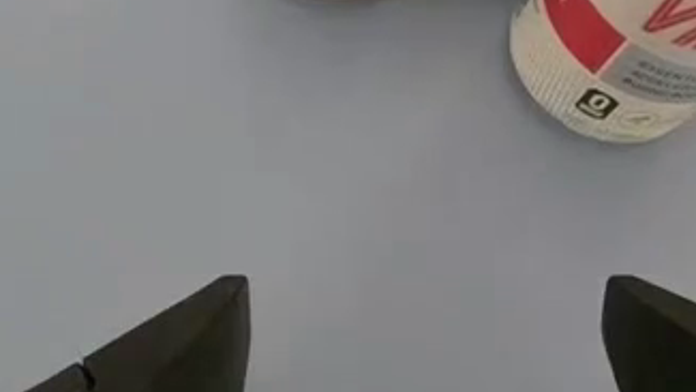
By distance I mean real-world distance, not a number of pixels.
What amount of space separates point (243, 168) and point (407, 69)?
2.14 inches

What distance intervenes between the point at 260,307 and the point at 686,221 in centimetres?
11.8

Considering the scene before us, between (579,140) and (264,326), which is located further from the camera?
(579,140)

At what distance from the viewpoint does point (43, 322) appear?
167 millimetres

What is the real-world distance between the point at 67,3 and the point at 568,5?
13.3 centimetres

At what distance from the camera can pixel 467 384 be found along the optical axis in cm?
17.1

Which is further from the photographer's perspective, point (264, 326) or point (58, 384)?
point (264, 326)

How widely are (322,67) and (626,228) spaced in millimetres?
94

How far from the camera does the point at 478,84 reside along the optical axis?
0.644 ft

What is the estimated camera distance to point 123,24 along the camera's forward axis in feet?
0.63

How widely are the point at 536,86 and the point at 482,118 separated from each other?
0.02 metres

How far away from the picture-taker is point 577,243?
18.4cm

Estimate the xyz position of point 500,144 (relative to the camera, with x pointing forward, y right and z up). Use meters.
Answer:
(0.191, 0.042, 0.014)

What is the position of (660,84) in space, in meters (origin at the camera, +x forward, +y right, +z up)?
(0.157, 0.072, 0.026)

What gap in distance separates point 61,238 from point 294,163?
0.06m

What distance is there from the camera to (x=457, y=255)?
0.18 m

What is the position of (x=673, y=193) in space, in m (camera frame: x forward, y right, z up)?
(0.191, 0.091, 0.001)

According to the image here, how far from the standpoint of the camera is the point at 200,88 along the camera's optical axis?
0.617ft

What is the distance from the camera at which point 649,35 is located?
14.3cm

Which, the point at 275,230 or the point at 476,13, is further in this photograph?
the point at 476,13

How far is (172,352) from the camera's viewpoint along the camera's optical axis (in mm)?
78

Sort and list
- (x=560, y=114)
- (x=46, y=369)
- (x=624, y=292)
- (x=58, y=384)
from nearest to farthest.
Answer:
1. (x=58, y=384)
2. (x=624, y=292)
3. (x=46, y=369)
4. (x=560, y=114)

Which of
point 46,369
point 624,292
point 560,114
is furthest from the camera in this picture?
point 560,114
